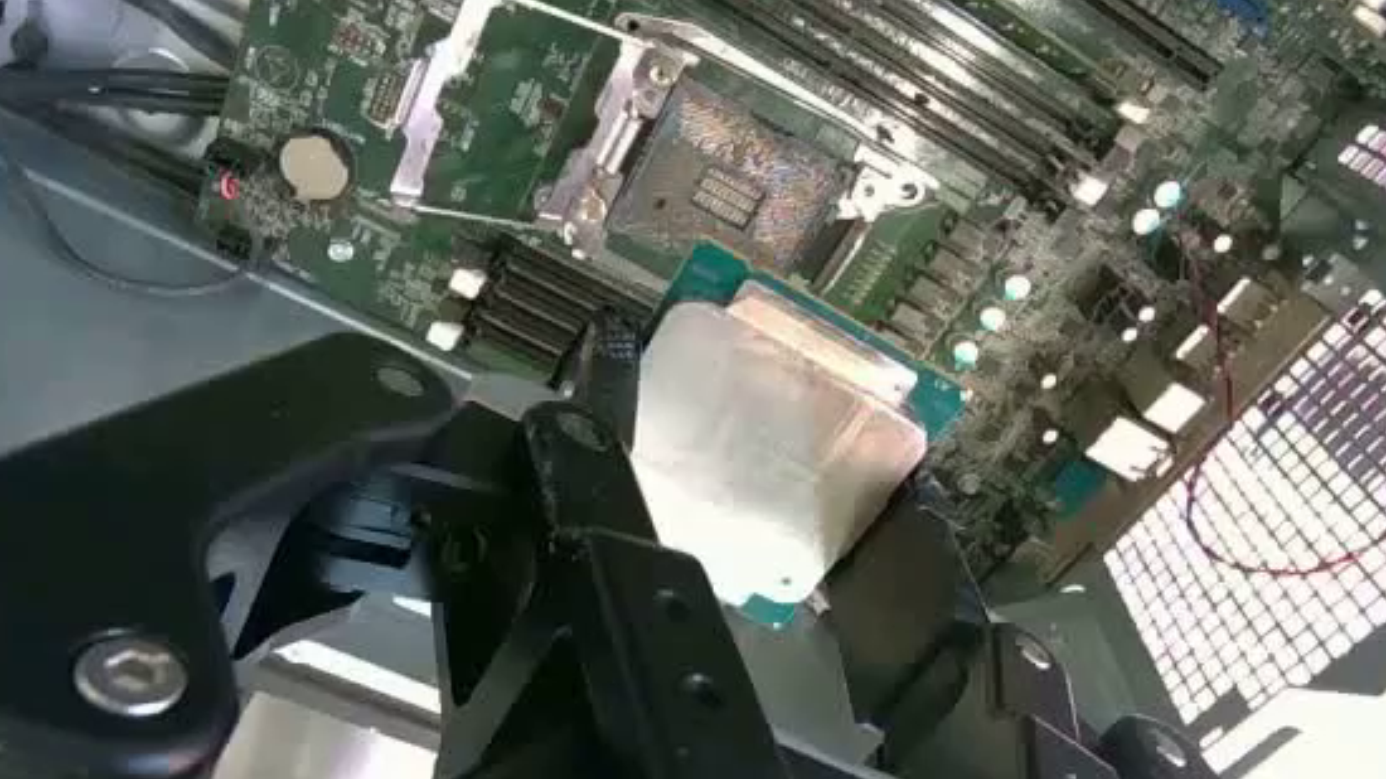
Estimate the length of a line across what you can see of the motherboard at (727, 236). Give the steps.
True size: about 34.1 cm
Edge pixels: (217, 236), (1377, 236)
Size in pixels = 1377 - 217 = 1160 px
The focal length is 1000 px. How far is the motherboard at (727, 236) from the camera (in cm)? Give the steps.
Depth = focal length * true size / size in pixels = 1000 * 34.1 / 1160 = 29.4 cm
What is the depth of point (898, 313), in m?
0.32
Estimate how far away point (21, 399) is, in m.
0.23
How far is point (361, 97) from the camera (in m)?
0.29
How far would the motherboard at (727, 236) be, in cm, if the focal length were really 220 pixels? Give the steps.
Depth = focal length * true size / size in pixels = 220 * 34.1 / 1160 = 6.5 cm
